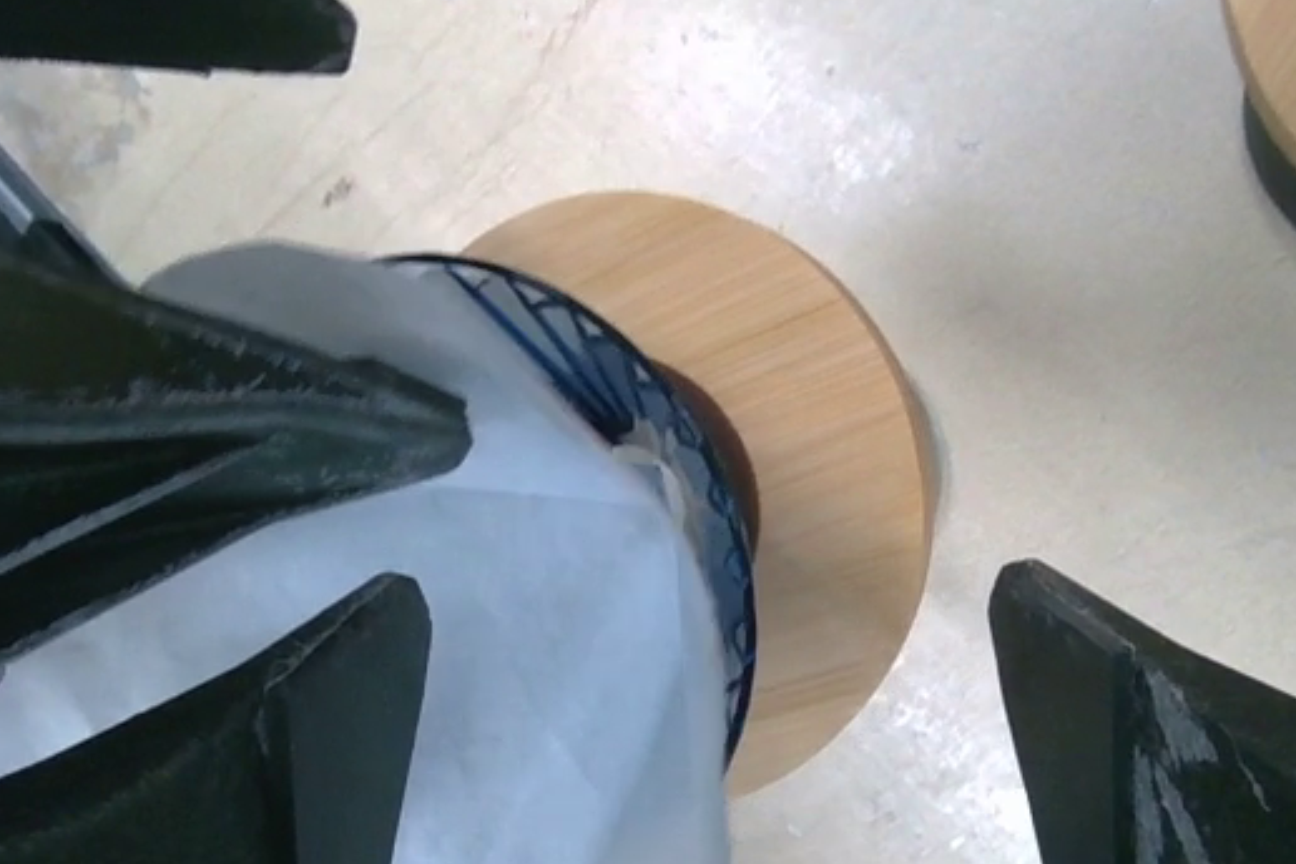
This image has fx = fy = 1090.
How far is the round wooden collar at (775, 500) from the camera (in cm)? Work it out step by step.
Real span ~ 10.1 cm
Edge pixels: (625, 194), (870, 692)
Apparent span = sqrt((870 - 625)**2 + (692 - 194)**2) = 555 px
Depth = focal length * real span / apparent span = 1090 * 10.1 / 555 = 19.8 cm
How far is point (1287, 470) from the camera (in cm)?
29.2
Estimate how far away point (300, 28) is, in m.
0.161
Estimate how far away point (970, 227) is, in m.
0.314
